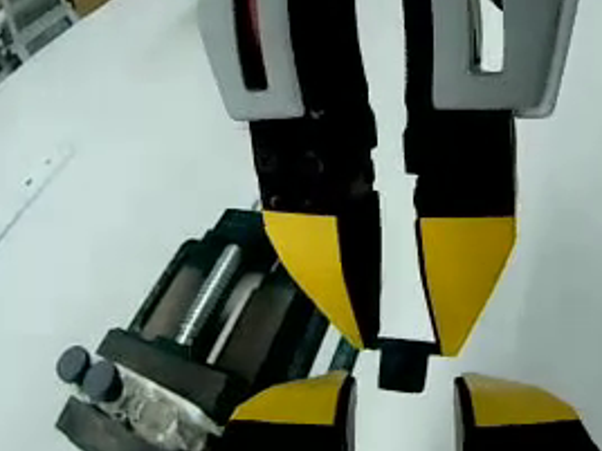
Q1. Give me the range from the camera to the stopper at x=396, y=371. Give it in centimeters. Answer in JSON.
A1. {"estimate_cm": 12.4}

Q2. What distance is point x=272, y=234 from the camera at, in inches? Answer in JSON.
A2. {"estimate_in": 4.8}

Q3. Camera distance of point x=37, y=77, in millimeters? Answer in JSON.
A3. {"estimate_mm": 808}

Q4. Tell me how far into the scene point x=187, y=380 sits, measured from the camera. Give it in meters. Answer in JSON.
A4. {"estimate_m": 0.189}

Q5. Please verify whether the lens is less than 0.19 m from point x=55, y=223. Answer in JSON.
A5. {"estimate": false}

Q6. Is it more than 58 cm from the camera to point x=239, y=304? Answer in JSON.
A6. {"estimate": false}

